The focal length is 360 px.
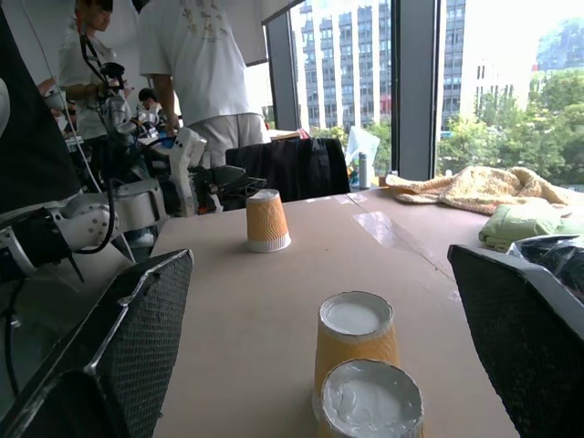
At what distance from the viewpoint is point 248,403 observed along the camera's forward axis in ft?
0.947

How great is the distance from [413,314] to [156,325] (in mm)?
340

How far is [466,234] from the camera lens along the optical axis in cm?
52.9

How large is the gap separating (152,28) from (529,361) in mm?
1190

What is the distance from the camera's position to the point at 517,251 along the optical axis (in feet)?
1.261

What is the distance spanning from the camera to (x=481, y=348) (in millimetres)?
85

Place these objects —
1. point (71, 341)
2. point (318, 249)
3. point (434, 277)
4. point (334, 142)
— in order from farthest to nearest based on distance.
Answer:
point (334, 142) → point (318, 249) → point (434, 277) → point (71, 341)

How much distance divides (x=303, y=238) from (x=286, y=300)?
7.26 inches

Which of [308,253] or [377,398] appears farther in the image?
[308,253]

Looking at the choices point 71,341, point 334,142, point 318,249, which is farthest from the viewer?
point 334,142

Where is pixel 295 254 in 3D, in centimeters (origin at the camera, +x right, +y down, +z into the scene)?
(1.2, 5.5, 54.5)

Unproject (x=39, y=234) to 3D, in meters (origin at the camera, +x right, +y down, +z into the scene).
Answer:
(-0.253, 0.017, 0.365)

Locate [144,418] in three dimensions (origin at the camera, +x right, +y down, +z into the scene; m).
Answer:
(-0.027, 0.039, 0.068)

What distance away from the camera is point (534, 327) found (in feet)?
0.220

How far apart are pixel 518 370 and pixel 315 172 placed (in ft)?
3.140

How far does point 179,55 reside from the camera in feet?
3.346

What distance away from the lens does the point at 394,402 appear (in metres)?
0.182

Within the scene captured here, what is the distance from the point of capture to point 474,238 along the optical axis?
517 mm

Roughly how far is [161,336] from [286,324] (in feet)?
1.038

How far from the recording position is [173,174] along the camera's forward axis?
0.456m

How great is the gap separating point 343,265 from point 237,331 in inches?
6.92

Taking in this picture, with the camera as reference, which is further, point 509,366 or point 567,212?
point 567,212

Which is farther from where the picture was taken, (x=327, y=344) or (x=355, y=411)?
(x=327, y=344)
